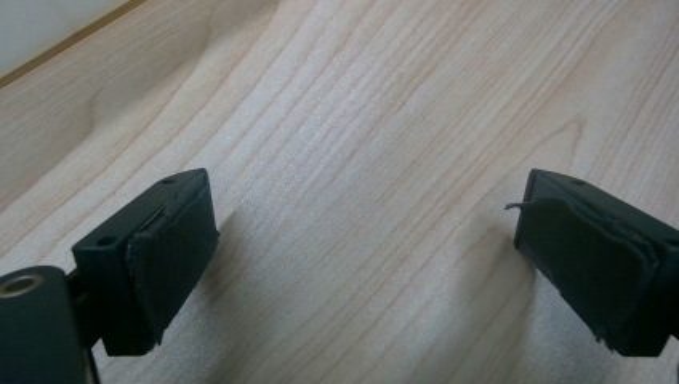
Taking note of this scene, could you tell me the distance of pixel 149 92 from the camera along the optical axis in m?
0.120

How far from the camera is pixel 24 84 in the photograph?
12.2cm

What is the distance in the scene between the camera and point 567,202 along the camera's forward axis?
0.219 ft

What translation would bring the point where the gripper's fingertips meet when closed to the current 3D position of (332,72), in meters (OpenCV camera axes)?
(-0.013, -0.045, 0.012)

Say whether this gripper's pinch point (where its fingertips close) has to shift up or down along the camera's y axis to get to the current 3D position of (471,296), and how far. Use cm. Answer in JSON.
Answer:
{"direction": "down", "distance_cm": 2.6}

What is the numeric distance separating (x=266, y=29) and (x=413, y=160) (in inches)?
3.03

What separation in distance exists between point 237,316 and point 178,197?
3.7 centimetres

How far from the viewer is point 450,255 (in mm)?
98

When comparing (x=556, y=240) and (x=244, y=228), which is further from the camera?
(x=244, y=228)

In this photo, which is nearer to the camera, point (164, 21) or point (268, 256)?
point (268, 256)

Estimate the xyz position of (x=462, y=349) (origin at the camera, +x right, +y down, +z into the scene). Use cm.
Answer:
(3.1, 4.0, 8.8)

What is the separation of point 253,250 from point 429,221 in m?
0.051

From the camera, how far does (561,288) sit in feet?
0.229

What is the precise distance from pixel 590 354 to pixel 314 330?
0.231ft

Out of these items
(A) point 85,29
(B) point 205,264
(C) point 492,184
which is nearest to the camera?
(B) point 205,264

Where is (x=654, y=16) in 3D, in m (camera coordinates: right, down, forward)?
(0.123, -0.069, 0.136)

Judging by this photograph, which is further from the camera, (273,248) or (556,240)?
(273,248)

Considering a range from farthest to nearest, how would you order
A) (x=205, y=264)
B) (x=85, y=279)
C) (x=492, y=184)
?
1. (x=492, y=184)
2. (x=205, y=264)
3. (x=85, y=279)

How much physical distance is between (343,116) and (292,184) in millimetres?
30

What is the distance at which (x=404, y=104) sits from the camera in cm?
11.8

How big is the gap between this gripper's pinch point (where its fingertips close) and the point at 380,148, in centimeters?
1.6

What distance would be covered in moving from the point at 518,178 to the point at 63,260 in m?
0.135

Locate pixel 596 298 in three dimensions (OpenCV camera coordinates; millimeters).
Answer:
(45, 19, 61)

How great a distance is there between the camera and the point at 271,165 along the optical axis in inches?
4.29

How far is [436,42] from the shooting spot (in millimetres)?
130

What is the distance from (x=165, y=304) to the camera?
6.6 cm

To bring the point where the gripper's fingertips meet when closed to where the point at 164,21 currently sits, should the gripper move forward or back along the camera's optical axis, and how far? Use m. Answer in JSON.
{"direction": "forward", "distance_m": 0.023}
